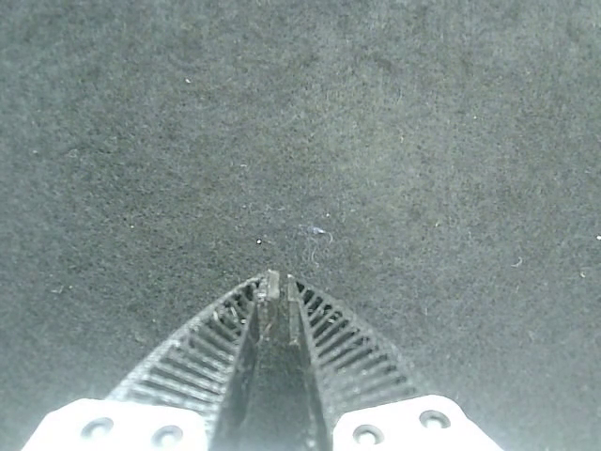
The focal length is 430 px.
What depth does the camera see point (124, 77) at?
Answer:
Approximately 16 cm
Please give distance of point (522, 380) from point (370, 411).
Answer:
Approximately 8 cm
what is distance between point (31, 101) and point (124, 77)
Answer:
Approximately 4 cm
What's the depth of point (417, 44) in this frame?
Answer:
Approximately 15 cm
how much farther is point (522, 380) compared to point (370, 411)
Answer:
Approximately 5 cm
Can you tell how far point (31, 101) is from the camera?
Answer:
Approximately 16 cm
